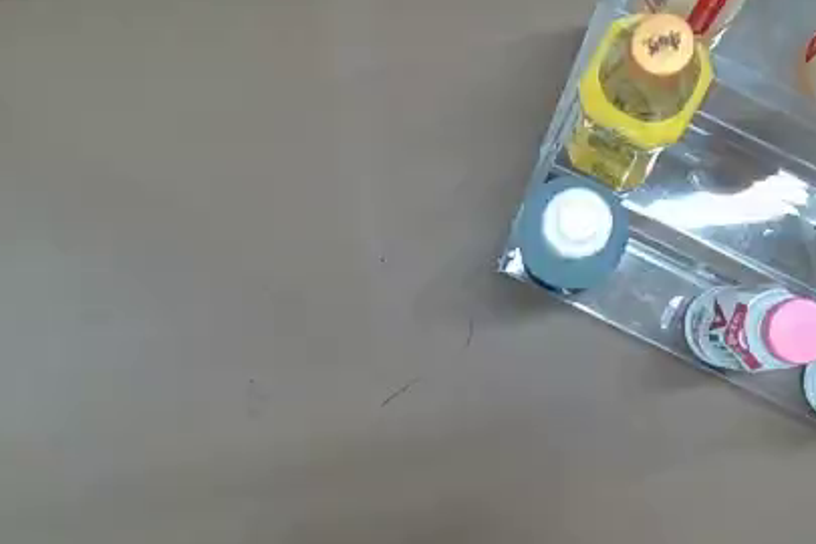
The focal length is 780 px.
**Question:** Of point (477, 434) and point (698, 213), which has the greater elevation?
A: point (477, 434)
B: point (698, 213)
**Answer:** B: point (698, 213)

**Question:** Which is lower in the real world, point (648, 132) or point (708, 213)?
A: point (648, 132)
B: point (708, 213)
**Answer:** B: point (708, 213)

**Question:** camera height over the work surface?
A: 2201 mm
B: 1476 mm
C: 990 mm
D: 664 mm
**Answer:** D: 664 mm

